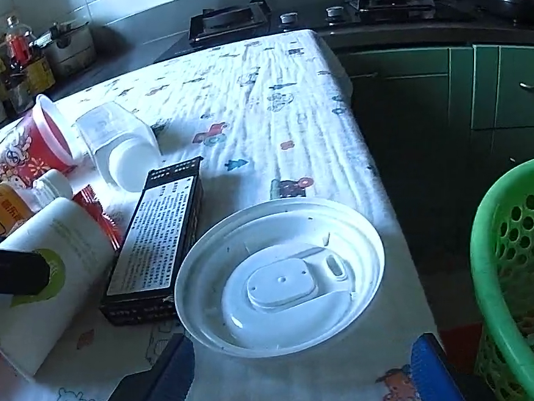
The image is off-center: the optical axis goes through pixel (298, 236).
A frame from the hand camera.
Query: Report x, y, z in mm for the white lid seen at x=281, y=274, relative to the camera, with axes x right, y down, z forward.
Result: (-8, 15, 175)
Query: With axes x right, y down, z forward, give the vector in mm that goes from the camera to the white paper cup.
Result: (-124, 38, 134)
